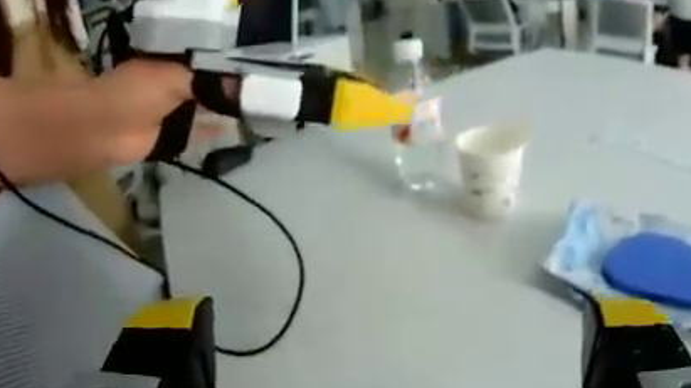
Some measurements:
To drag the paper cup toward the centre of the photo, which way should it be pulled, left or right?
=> Left
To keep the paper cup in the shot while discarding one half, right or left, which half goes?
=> Left
